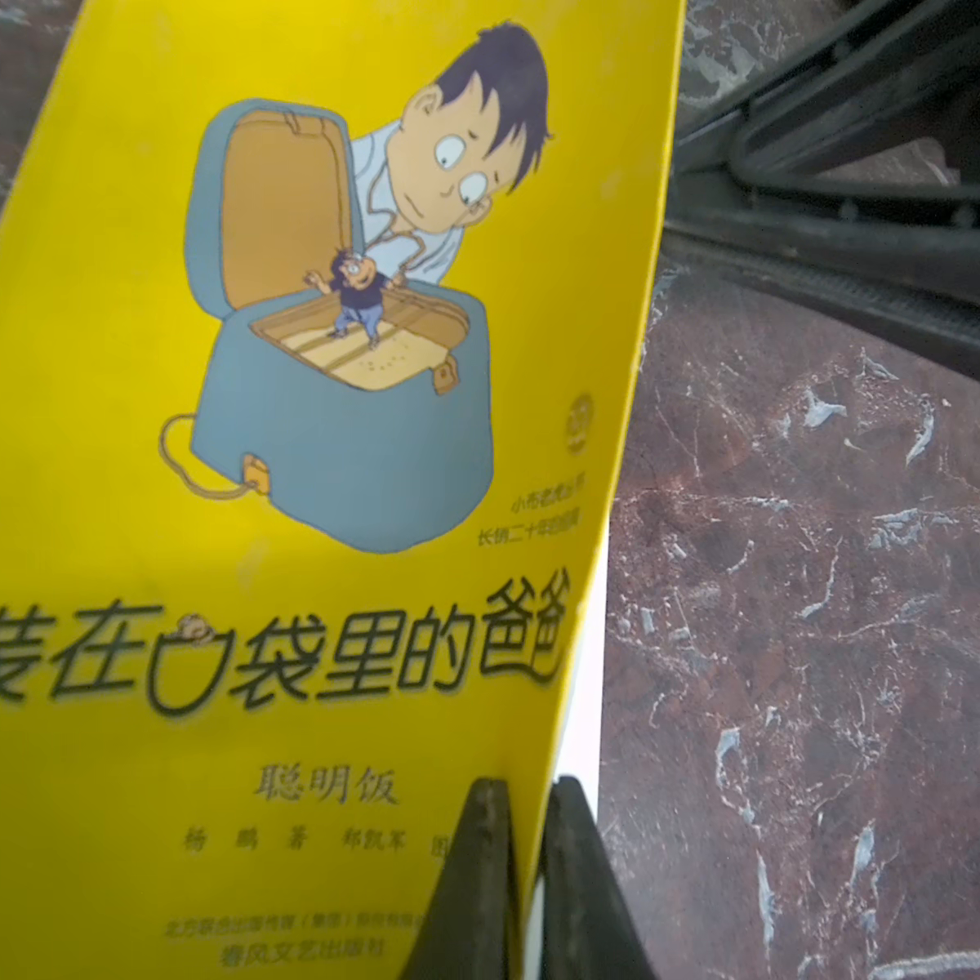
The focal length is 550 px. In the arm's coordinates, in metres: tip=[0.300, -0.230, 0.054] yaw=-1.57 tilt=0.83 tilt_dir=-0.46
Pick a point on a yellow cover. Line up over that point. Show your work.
Yellow cover: pixel (183, 682)
Going straight down, the gripper lands at: (446, 755)
Offset right in the image ≈ -0.056 m
Offset up in the image ≈ 0.018 m
Image right, in the arm's axes = (cos(yaw), sin(yaw)) = (cos(-1.57), sin(-1.57)) = (0.001, -1.000)
Image up, in the arm's axes = (-sin(yaw), cos(yaw)) = (1.000, 0.001)
Move = offset right · image right + offset up · image up = -0.056 · (0.001, -1.000) + 0.018 · (1.000, 0.001) = (0.018, 0.056) m
Goal = tip + move = (0.300, -0.230) + (0.018, 0.056) = (0.318, -0.174) m
Distance to move = √(0.018² + 0.056²) = 0.059 m
Lined up already (within 0.02 m)? 0.059 ≥ 0.02, so no
